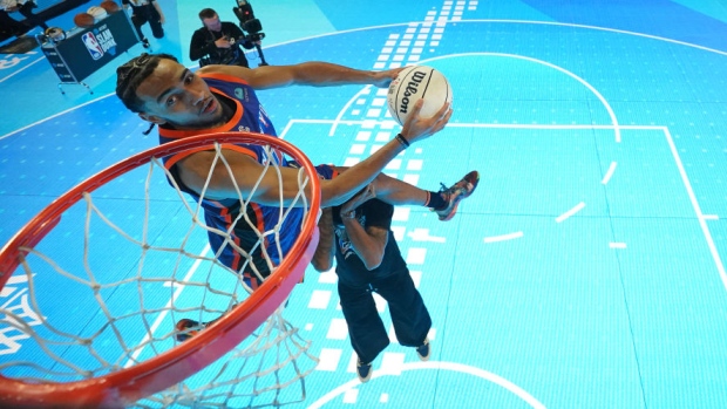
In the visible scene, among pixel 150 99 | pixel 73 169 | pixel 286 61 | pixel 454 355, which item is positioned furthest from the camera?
pixel 286 61

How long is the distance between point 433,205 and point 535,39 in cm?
611

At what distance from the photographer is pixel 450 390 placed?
407cm

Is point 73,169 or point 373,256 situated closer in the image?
point 373,256

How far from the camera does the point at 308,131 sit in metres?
7.21

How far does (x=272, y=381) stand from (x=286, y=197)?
2181 millimetres

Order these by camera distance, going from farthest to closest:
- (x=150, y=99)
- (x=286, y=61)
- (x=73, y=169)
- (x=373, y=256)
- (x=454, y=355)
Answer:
1. (x=286, y=61)
2. (x=73, y=169)
3. (x=454, y=355)
4. (x=373, y=256)
5. (x=150, y=99)

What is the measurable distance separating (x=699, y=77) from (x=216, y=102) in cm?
726

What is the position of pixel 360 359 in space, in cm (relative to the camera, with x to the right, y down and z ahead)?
(-2, 116, 404)

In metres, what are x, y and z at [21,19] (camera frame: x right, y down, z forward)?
(-7.99, -4.33, 12.59)

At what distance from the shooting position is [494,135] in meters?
6.71

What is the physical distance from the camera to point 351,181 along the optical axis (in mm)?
2691

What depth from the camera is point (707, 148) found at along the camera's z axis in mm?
6168

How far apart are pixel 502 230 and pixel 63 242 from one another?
475 centimetres

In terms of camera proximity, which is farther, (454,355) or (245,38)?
(245,38)

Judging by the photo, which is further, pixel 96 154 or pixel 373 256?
pixel 96 154

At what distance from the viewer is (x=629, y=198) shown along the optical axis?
5.58 meters

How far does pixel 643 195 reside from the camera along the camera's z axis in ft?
18.4

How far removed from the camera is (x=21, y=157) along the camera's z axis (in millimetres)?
7531

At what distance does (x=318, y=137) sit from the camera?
705cm

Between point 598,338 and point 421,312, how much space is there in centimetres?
154

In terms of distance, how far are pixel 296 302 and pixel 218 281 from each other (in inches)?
33.9

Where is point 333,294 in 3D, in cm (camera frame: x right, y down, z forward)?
(-28, 83, 497)
